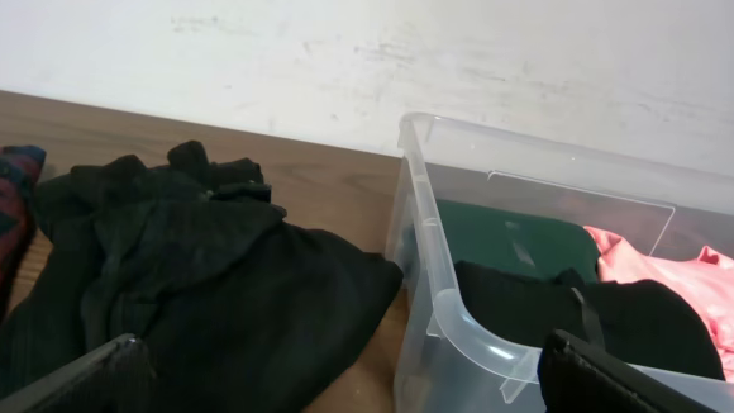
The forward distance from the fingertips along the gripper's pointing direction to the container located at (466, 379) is 56 mm.
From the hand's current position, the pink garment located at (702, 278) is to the right.
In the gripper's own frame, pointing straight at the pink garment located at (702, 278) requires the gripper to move down.
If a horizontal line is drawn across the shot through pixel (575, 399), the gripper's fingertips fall above it.
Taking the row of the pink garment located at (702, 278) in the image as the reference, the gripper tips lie below it.
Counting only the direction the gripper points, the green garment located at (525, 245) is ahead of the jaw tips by 220 mm.
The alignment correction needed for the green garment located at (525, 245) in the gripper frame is 157 mm to the right and 103 mm down.
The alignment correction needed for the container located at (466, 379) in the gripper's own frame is 58 mm to the right and 72 mm down.
